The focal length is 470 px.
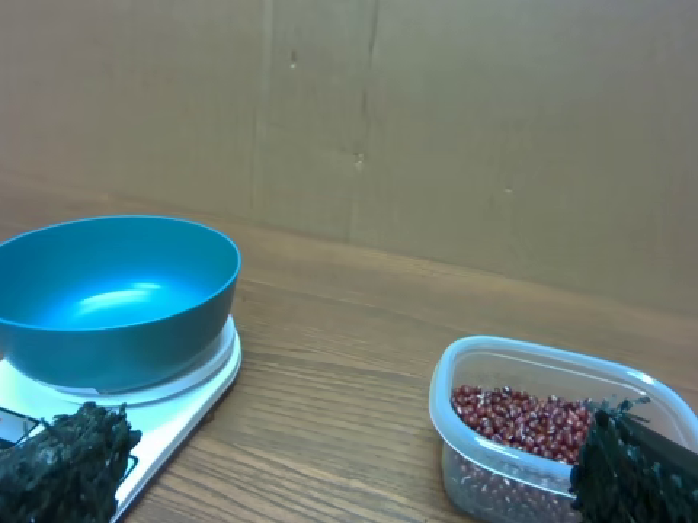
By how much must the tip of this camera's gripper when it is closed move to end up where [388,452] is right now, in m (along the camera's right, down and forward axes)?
(0.026, 0.099, 0.234)

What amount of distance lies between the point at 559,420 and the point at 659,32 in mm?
419

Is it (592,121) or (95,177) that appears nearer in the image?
(592,121)

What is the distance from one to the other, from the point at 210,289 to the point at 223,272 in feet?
0.088

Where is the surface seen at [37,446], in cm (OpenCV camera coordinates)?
(-4.7, 2.8, 7.1)

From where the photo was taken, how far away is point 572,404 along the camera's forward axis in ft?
1.058

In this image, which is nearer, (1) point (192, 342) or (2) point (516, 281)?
(1) point (192, 342)

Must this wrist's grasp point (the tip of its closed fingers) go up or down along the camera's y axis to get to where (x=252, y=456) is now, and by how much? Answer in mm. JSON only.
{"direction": "down", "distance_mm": 95}

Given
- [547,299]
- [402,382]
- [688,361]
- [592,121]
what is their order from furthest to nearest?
[547,299] > [592,121] > [688,361] > [402,382]

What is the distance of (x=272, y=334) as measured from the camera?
442 millimetres

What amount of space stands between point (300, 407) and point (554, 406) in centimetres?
18.3

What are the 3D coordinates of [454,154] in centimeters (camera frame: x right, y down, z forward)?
(13.0, -13.1, 57.4)

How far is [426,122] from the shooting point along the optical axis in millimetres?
570

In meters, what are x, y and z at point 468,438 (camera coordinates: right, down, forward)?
(0.064, 0.094, 0.249)

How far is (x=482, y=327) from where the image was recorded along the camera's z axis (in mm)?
489

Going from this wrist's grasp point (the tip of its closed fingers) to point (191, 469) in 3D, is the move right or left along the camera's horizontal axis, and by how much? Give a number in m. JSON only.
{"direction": "left", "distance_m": 0.102}

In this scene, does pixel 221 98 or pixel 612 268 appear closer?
pixel 612 268

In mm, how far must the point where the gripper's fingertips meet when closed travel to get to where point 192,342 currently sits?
239

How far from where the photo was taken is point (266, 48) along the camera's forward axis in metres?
0.592

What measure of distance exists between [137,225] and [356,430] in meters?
0.243

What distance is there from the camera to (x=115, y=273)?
398 mm

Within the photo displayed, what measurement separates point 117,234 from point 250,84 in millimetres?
311

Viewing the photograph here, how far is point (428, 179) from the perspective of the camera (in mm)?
594

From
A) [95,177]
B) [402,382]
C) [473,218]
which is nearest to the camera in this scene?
[402,382]

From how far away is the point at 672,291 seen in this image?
56.1 cm

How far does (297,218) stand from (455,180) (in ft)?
0.735

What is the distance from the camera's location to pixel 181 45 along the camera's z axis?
2.036ft
